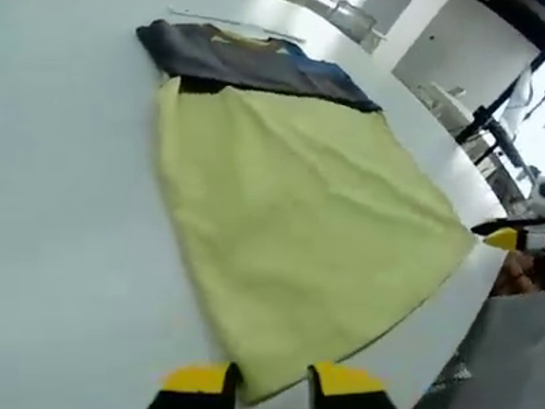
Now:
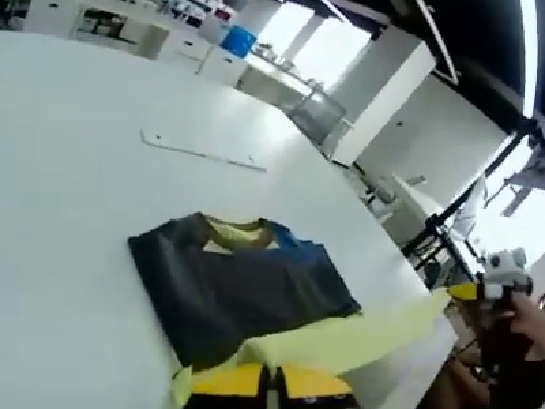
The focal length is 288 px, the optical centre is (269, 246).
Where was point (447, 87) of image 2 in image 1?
[478, 3]
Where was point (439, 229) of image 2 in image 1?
[488, 121]
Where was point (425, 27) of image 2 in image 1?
out of view
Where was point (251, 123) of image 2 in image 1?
[281, 12]
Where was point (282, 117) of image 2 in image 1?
[313, 14]
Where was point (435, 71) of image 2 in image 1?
out of view
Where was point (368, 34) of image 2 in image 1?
out of view
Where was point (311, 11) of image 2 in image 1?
out of view
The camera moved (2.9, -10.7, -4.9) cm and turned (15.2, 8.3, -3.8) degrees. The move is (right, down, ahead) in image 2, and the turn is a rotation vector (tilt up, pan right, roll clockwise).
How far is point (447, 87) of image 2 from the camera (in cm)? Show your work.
In image 1: (478, 3)
Lens distortion: too large to triangulate
Depth by eye ≈ 384.4 cm
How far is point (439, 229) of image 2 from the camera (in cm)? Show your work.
In image 1: (488, 121)
Lens distortion: too large to triangulate
Depth by eye ≈ 91.0 cm
